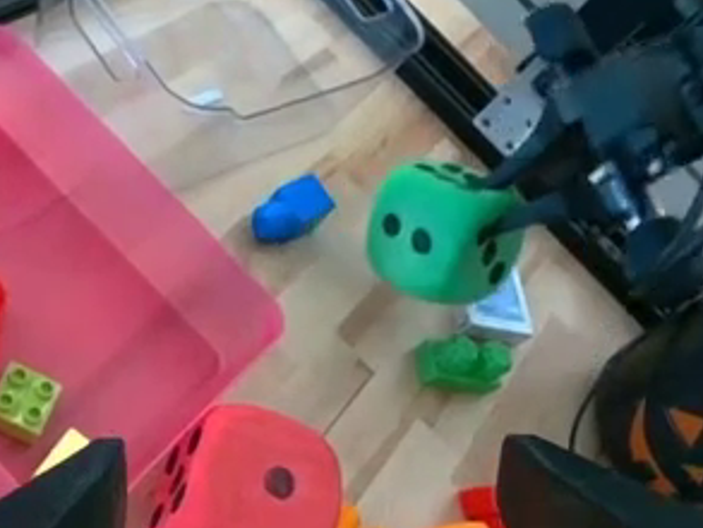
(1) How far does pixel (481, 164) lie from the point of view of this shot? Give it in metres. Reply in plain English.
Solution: Looking through the camera, pixel (481, 164) is about 0.763m away.
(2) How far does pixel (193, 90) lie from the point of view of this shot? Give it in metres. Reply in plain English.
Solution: Looking through the camera, pixel (193, 90) is about 0.607m away.
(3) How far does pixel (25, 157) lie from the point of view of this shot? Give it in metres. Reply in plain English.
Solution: Looking through the camera, pixel (25, 157) is about 0.488m away.
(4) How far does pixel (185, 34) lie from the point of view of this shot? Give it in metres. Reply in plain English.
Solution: Looking through the camera, pixel (185, 34) is about 0.634m away.
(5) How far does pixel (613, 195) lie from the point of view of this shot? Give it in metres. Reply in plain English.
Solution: Looking through the camera, pixel (613, 195) is about 0.474m away.
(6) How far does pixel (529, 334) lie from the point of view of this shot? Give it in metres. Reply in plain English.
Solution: Looking through the camera, pixel (529, 334) is about 0.645m away.
